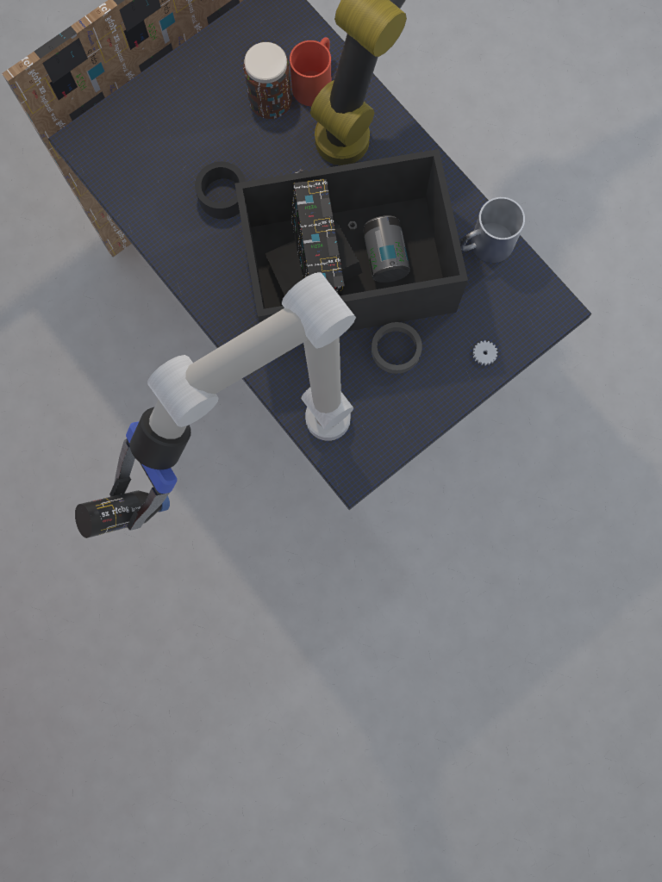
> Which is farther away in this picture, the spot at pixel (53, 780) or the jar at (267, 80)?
In terms of distance to the camera, between the spot at pixel (53, 780) and the jar at (267, 80) the larger belongs to the spot at pixel (53, 780).
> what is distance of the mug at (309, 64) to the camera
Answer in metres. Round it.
Measured from the camera, the mug at (309, 64) is 1.9 m away.
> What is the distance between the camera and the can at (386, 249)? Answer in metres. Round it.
The can at (386, 249) has a depth from the camera of 1.8 m.
